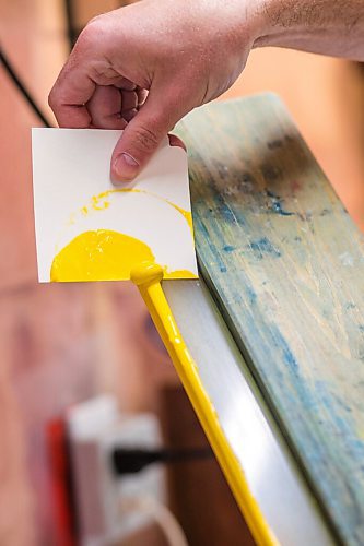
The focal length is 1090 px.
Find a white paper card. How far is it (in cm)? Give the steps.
Location: (106, 203)
Edges: (34, 177), (191, 236)
Size in the image = √((191 − 34)² + (236 − 177)²) = 168 px
Real size ≈ 10.3 cm
Distance = focal length × real size ÷ size in the image = 1090 × 10.3 ÷ 168 = 66.8 cm
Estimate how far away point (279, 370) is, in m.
0.617
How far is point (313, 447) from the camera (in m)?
0.587
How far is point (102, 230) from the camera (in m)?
0.657
